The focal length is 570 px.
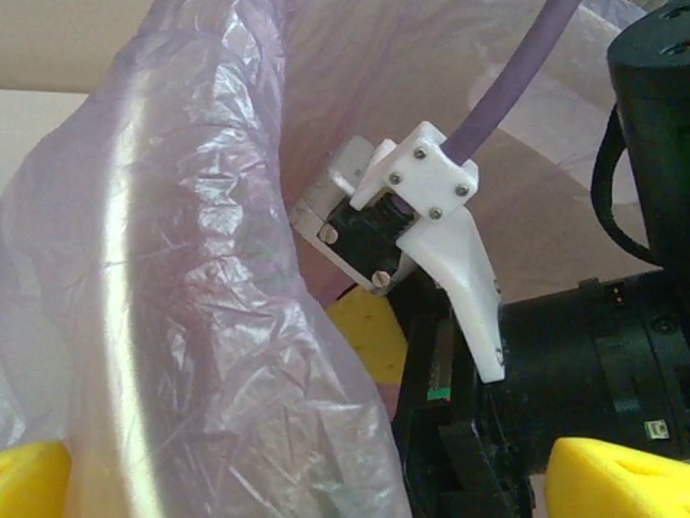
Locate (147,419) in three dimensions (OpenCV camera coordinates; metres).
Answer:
(-0.026, 0.021, 0.072)

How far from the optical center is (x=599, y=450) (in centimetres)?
8.6

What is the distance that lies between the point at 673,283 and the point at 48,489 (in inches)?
6.31

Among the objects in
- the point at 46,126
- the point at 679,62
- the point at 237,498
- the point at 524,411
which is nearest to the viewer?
the point at 237,498

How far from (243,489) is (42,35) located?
0.46m

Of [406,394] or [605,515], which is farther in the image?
[406,394]

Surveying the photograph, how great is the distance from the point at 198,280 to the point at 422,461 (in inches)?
3.79

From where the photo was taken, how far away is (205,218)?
0.09 meters

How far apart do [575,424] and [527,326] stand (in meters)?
0.03

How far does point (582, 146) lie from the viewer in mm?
249

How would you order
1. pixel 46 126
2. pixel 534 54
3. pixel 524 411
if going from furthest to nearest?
1. pixel 46 126
2. pixel 524 411
3. pixel 534 54

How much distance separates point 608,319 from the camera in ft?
0.55

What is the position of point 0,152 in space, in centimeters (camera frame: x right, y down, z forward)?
(-25.0, -7.8, 39.1)

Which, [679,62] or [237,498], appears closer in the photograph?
[237,498]

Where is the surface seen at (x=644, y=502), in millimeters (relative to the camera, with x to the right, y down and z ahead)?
(37, 30, 72)

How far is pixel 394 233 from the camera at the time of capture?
155 mm

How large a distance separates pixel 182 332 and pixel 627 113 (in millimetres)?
114

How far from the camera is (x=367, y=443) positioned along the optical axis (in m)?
0.09

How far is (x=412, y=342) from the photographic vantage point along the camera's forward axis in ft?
0.61

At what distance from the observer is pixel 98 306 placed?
7.6 centimetres

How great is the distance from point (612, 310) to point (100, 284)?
144 mm

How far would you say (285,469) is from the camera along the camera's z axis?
0.258 ft
